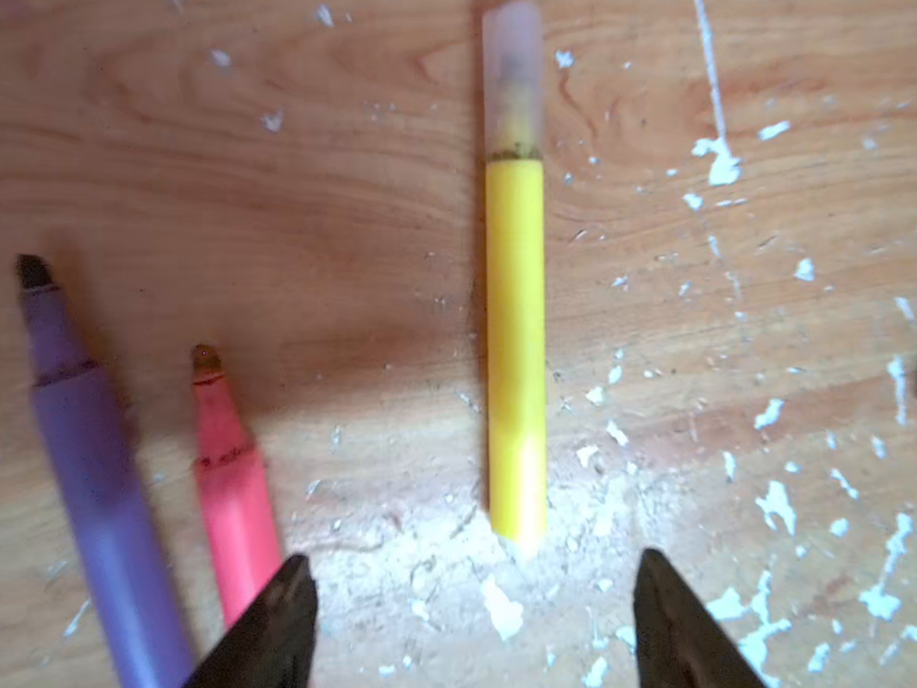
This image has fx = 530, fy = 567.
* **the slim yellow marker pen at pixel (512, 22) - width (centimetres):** 1.5
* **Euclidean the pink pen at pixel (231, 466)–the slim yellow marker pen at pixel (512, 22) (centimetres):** 12.2
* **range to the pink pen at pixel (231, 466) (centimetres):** 12.4
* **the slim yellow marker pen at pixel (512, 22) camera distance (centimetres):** 13.3
